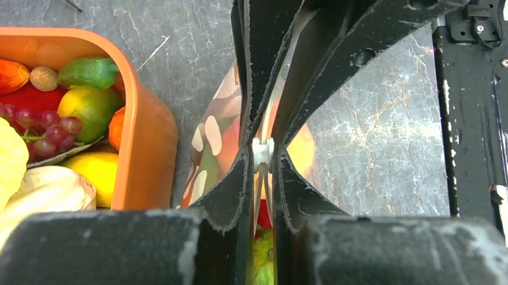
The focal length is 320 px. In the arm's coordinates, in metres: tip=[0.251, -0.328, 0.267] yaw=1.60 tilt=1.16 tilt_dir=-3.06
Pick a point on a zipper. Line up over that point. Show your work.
Zipper: at (262, 150)
Spot straight below the gripper: (291, 182)
Error right in the picture: about 0.001 m
Error up in the picture: about -0.001 m
Picture right, in the arm's axes = (cos(yaw), sin(yaw)) = (cos(1.60), sin(1.60)) = (-0.029, 1.000)
Picture up, in the arm's axes = (-sin(yaw), cos(yaw)) = (-1.000, -0.029)
Move = error right * picture right + error up * picture up = 0.001 * (-0.029, 1.000) + (-0.001) * (-1.000, -0.029) = (0.001, 0.001) m
New position = tip + move = (0.251, -0.328) + (0.001, 0.001) = (0.252, -0.327) m
Distance to move = sqrt(0.001^2 + 0.001^2) = 0.001 m
Lined up to begin with (within 0.02 m)? 0.001 < 0.02, so yes
